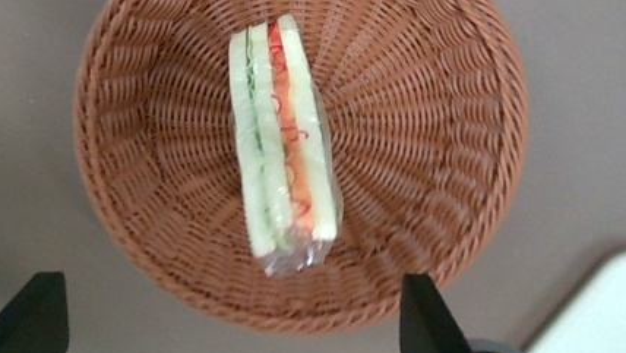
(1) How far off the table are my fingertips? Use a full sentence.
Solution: The tool tip's height over the table is 25.7 centimetres.
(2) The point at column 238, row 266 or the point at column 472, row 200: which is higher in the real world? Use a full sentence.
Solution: Of the point at column 238, row 266 and the point at column 472, row 200, the point at column 472, row 200 is higher.
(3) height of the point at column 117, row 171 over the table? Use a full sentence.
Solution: Measured up from the table, the point at column 117, row 171 is at 3.3 centimetres.
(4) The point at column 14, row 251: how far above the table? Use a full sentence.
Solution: The point at column 14, row 251 is 0.0 centimetres above the table.
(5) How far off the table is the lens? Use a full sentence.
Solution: The camera is 40.4 centimetres above the table.
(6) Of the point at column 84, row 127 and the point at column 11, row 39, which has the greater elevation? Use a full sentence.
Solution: Of the point at column 84, row 127 and the point at column 11, row 39, the point at column 84, row 127 is higher.
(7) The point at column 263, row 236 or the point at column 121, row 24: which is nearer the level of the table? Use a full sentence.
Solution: The one that's lower is the point at column 121, row 24.
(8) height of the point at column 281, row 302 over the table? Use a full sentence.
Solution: Relative to the table, the height of the point at column 281, row 302 is 3.7 centimetres.
